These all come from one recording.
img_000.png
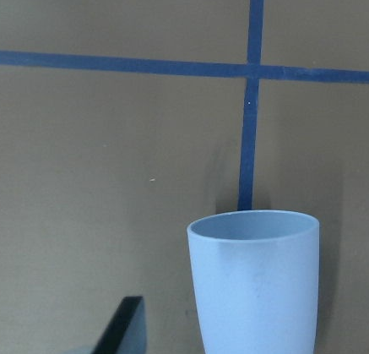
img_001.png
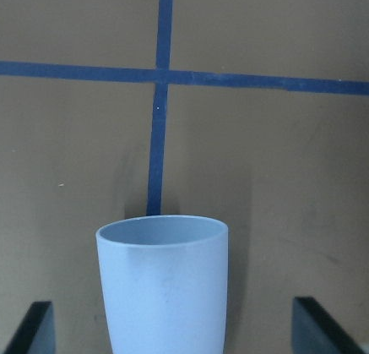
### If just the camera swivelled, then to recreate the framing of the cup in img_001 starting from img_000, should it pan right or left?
right

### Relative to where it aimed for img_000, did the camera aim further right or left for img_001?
right

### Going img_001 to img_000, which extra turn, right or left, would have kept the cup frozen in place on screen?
right

